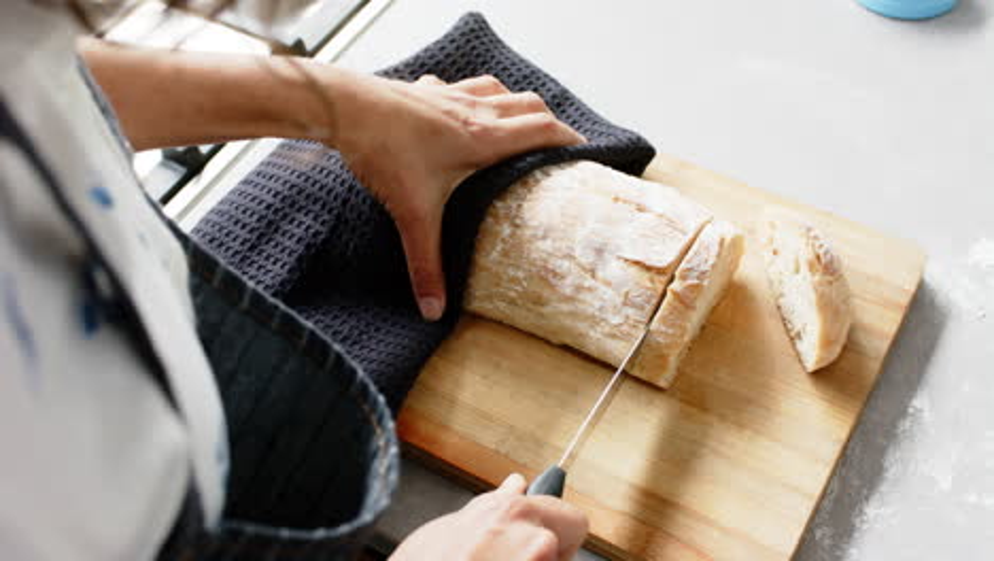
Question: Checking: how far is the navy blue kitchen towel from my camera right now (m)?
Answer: 1.22

